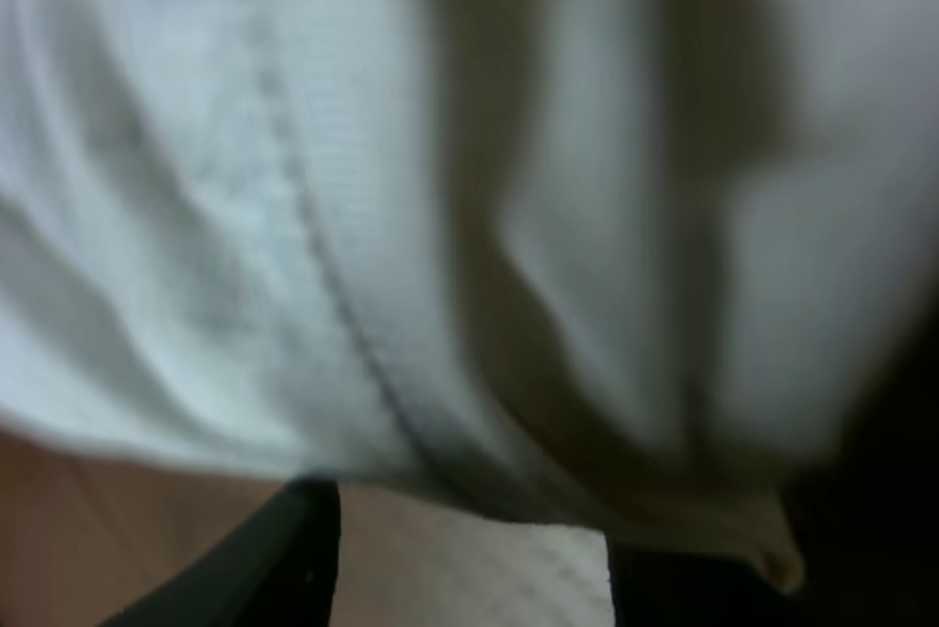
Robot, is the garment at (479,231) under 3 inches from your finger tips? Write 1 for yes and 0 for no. 1
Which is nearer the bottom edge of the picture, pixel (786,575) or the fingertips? pixel (786,575)
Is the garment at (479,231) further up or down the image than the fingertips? up
